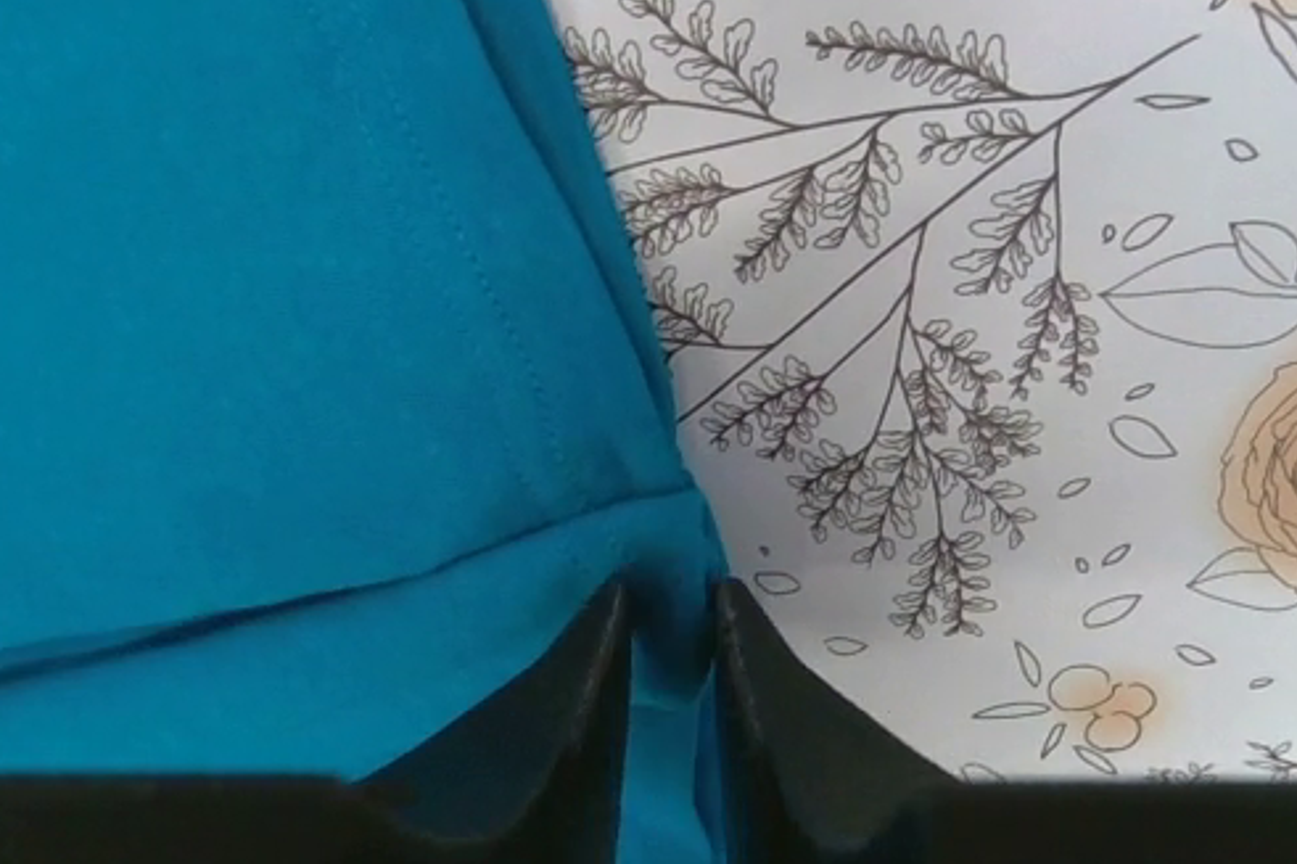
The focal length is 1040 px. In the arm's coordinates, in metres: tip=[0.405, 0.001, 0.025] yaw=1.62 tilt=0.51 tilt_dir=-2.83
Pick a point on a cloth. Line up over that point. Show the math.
Cloth: at (178, 247)
Where the gripper would land: (677, 580)
Gap right in the image ≈ -0.073 m
Gap up in the image ≈ 0.049 m
Image right, in the arm's axes = (cos(yaw), sin(yaw)) = (cos(1.62), sin(1.62)) = (-0.049, 0.999)
Image up, in the arm's axes = (-sin(yaw), cos(yaw)) = (-0.999, -0.049)
Move = gap right × image right + gap up × image up = -0.073 × (-0.049, 0.999) + 0.049 × (-0.999, -0.049) = (-0.045, -0.075) m
Target = tip + move = (0.405, 0.001) + (-0.045, -0.075) = (0.360, -0.074) m
Distance to move = √((-0.045)² + (-0.075)²) = 0.087 m
Lined up before moving (within 0.02 m)? 0.087 ≥ 0.02, so no
